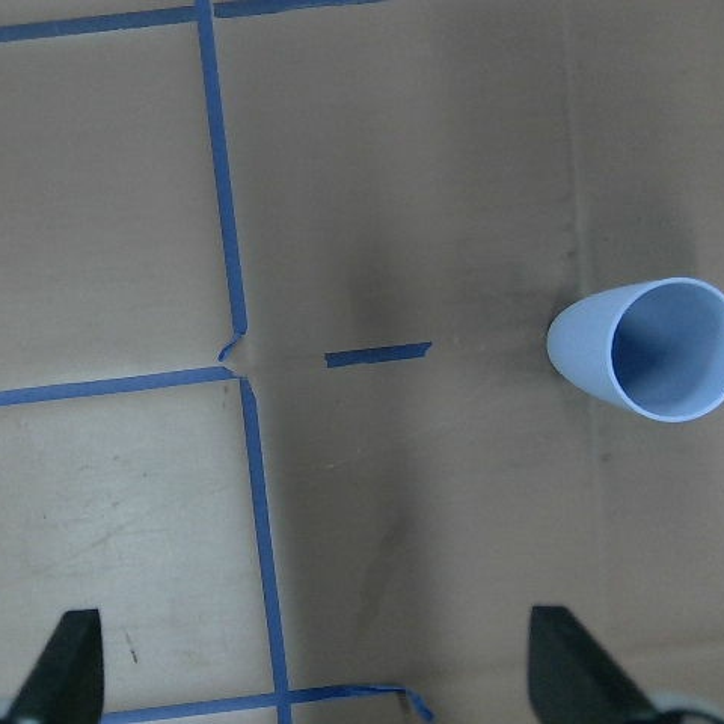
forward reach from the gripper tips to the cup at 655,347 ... 295 millimeters.
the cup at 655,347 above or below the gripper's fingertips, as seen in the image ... Above.
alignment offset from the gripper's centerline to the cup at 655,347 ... 240 millimeters to the right and 38 millimeters up.
